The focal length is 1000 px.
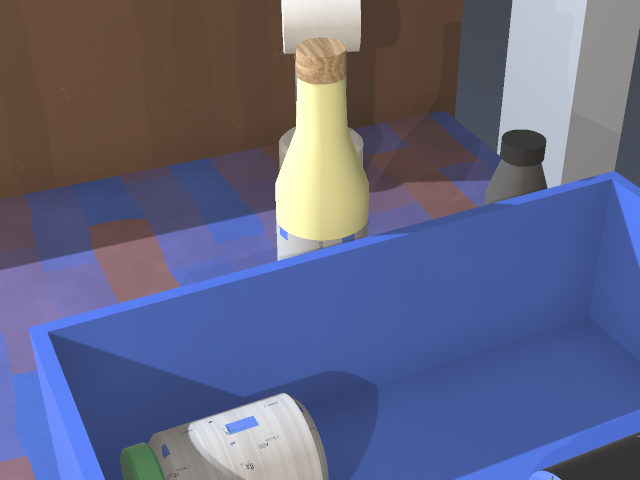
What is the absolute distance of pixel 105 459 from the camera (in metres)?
0.605

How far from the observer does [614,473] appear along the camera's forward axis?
0.523 metres

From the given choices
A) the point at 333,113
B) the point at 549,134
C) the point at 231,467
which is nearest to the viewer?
the point at 231,467

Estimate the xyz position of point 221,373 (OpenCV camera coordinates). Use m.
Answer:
(-0.060, 0.082, 0.611)

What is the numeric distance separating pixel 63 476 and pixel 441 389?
0.253m

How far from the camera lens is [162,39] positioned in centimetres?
87.9

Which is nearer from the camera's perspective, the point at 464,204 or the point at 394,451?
the point at 394,451

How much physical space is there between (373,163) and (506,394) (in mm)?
336

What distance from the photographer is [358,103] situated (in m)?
0.994

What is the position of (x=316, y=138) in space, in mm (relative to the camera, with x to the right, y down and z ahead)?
(-2, -61, 602)

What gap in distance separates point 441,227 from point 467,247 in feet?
0.098

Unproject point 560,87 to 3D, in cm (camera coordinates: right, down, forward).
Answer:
(43.2, -27.4, 179.3)

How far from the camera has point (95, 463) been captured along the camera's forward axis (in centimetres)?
46.0

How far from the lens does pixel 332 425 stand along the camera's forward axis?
646 millimetres

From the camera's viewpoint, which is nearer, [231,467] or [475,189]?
[231,467]

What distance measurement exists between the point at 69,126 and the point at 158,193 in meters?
0.098

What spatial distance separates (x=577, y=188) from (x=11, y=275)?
1.450 ft

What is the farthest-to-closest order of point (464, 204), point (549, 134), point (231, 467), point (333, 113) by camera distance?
point (549, 134) > point (464, 204) > point (333, 113) > point (231, 467)

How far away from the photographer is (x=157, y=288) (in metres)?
0.779

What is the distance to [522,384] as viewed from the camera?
678 mm

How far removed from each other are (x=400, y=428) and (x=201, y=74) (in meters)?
0.414

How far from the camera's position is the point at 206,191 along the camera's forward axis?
2.968 ft

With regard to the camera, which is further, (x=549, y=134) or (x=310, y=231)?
(x=549, y=134)
